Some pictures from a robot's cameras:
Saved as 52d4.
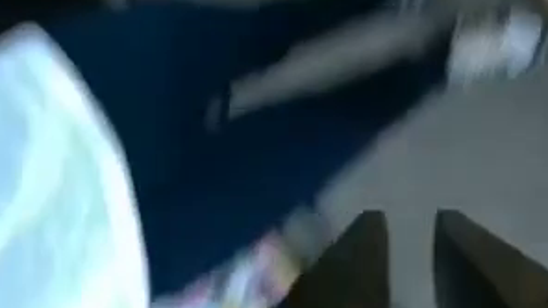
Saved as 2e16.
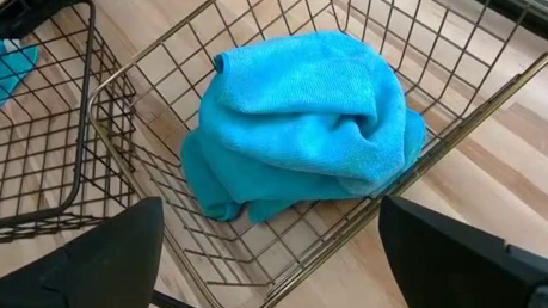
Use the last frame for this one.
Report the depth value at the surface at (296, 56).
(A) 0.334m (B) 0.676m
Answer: A
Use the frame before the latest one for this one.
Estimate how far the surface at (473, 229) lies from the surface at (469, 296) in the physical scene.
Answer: 0.016m
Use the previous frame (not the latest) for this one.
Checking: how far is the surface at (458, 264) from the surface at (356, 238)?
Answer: 0.016m
